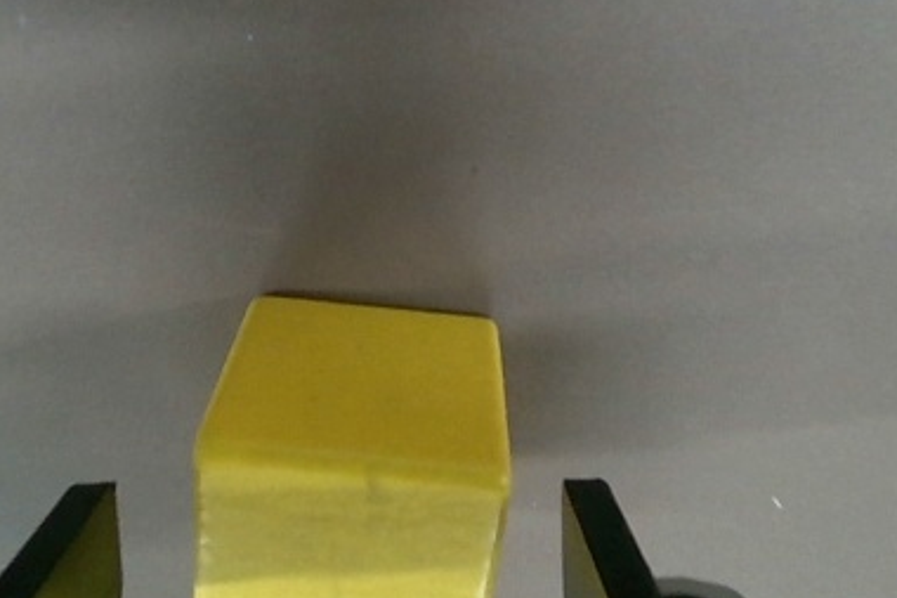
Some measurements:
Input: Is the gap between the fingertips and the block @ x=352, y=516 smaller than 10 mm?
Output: no
